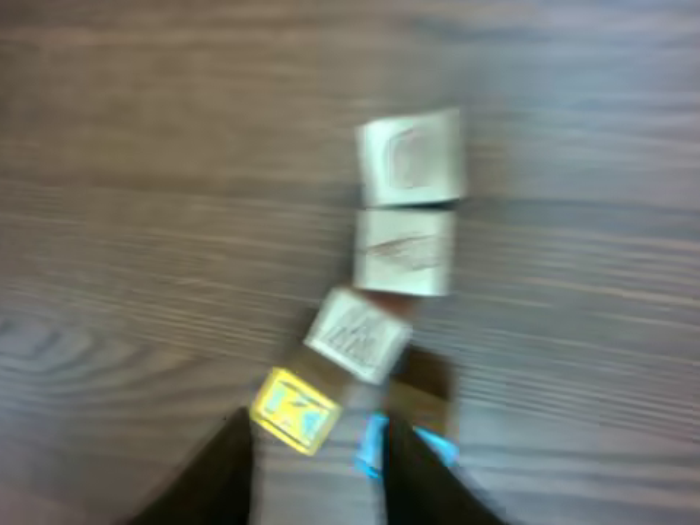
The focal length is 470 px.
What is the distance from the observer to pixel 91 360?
0.848 ft

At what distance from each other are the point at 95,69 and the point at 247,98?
0.274ft

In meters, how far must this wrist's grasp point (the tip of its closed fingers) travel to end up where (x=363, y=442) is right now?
0.142

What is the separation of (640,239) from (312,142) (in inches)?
5.21

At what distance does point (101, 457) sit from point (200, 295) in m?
0.131

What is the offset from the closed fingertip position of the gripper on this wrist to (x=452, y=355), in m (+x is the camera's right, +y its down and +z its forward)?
(0.051, 0.005, 0.113)

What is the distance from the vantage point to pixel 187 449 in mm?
254

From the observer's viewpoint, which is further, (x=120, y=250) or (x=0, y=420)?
(x=0, y=420)

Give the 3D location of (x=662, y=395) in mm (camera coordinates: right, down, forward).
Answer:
(120, 52, 191)

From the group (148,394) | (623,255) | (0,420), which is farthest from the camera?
(0,420)

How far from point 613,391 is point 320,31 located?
0.187 m

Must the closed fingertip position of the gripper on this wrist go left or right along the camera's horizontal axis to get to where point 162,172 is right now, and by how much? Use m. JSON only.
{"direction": "left", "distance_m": 0.084}

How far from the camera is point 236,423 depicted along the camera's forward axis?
0.082 metres

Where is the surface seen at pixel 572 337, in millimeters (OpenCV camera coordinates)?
(88, 30, 194)

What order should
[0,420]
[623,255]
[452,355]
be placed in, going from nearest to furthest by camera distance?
[623,255]
[452,355]
[0,420]

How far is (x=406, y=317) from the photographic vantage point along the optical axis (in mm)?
208

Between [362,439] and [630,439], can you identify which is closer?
[630,439]

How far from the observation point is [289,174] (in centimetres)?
20.9

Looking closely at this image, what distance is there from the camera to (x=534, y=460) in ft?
0.683

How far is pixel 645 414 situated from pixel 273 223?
171 mm

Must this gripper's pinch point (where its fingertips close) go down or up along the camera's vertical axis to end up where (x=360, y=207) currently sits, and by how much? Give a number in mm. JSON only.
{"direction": "up", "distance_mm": 58}

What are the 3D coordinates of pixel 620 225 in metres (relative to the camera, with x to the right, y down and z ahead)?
(0.100, -0.014, 0.182)

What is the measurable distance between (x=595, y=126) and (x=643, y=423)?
0.385 ft

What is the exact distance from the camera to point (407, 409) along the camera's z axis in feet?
0.673

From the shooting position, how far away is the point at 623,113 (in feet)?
0.573

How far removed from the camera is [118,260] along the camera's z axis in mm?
240
